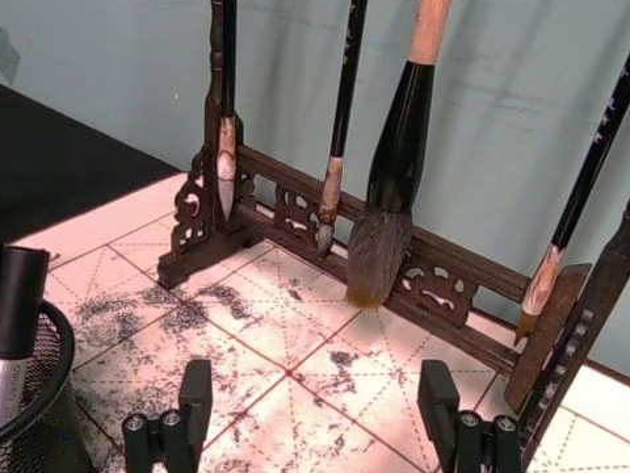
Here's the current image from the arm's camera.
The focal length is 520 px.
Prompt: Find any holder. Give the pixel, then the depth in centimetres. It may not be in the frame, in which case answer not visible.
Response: (x=20, y=450), 18.6 centimetres

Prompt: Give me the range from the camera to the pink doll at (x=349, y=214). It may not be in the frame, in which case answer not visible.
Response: not visible

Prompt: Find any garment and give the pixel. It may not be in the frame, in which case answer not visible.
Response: not visible

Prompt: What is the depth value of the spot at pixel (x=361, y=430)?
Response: The depth is 30.0 centimetres.

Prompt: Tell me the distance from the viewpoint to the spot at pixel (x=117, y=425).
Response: Maybe 28.5 centimetres.

